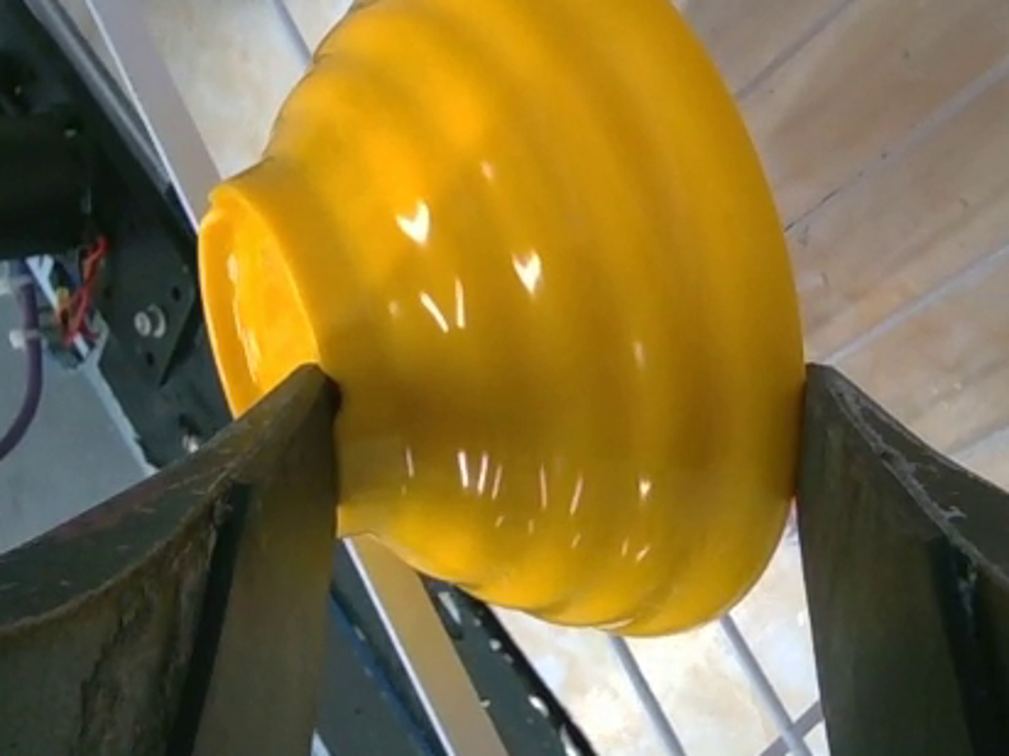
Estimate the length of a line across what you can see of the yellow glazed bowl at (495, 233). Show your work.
Physical size ≈ 9.7 cm
Edge pixels: (319, 50), (763, 565)
Size in the image = √((763 − 319)² + (565 − 50)²) = 680 px
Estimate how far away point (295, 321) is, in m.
0.14
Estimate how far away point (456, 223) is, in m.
0.13
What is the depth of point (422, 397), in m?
0.14
